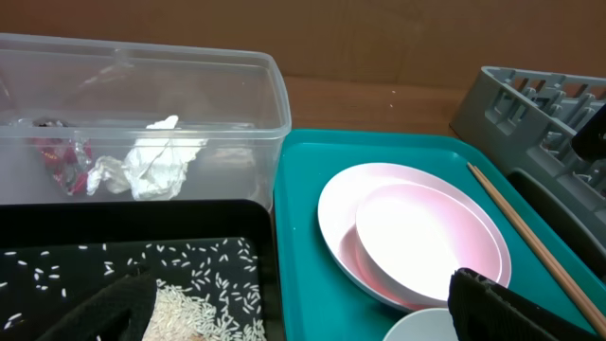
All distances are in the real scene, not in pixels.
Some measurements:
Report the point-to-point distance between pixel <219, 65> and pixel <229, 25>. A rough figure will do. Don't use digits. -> Two hundred eight millimetres
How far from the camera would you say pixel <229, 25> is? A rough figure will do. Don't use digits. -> Five hundred thirty-five millimetres
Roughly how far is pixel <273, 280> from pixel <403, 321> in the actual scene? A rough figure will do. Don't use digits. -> Ninety-six millimetres
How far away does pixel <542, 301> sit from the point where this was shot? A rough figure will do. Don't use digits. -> Two hundred eighty millimetres
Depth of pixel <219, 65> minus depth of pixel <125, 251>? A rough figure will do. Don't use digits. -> One hundred fifteen millimetres
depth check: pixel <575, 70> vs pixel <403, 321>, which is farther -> Pixel <575, 70>
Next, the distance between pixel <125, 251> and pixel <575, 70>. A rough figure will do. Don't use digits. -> Nine hundred twenty-one millimetres
